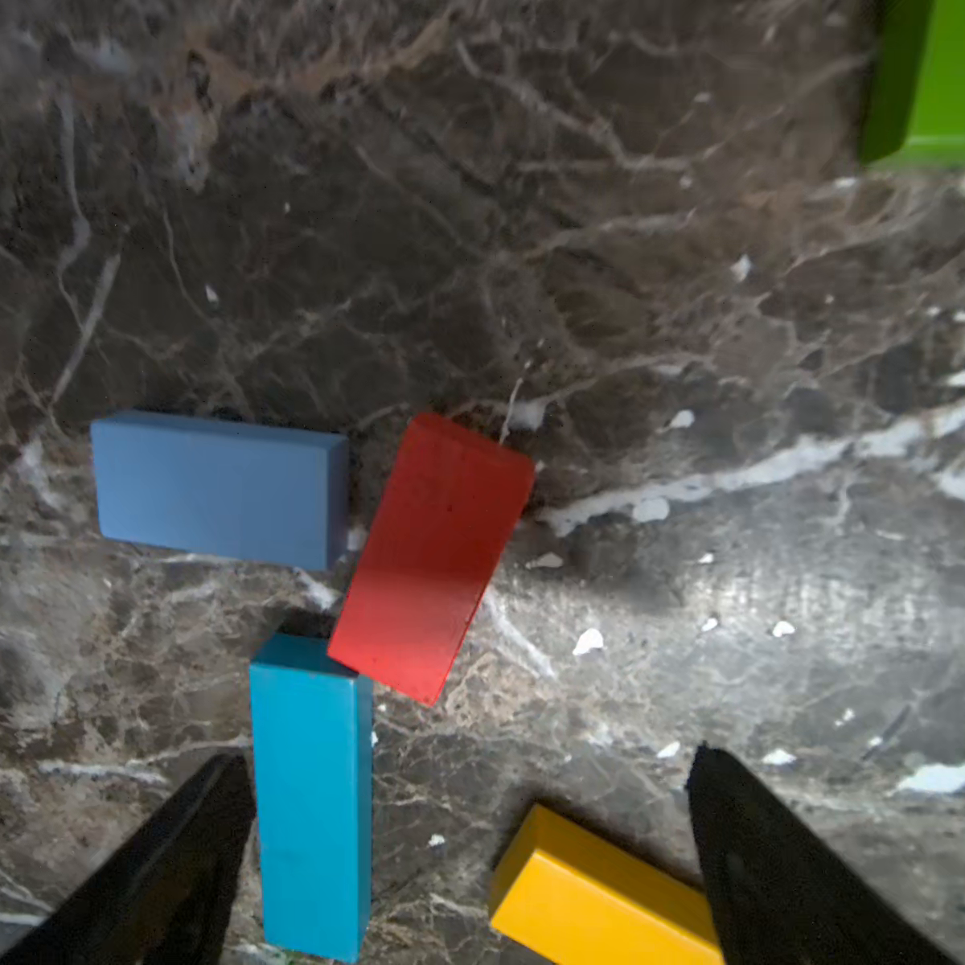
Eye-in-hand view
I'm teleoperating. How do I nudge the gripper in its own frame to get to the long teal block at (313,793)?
Left: 4.0 cm / down: 5.2 cm / forward: 3.2 cm.
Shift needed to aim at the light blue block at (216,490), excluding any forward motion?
Left: 5.8 cm / up: 2.6 cm.
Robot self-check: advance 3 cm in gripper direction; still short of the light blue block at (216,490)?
Yes.
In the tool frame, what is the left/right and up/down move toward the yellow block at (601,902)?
Right: 3.6 cm / down: 6.9 cm.
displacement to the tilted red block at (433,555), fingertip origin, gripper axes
Left: 0.7 cm / up: 1.6 cm / forward: 3.9 cm.
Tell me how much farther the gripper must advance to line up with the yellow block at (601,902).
1.5 cm.
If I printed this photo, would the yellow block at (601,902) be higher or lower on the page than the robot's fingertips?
Lower.
